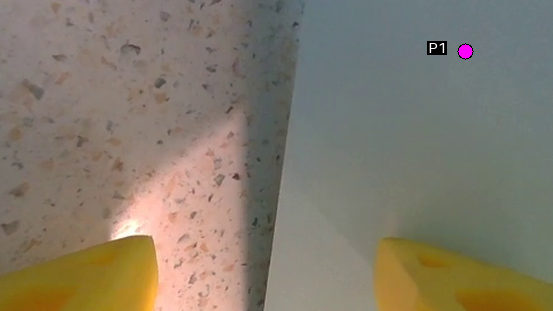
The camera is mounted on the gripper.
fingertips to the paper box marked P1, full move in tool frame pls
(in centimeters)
Right: 3.5 cm, up: 4.5 cm and forward: 0.6 cm.

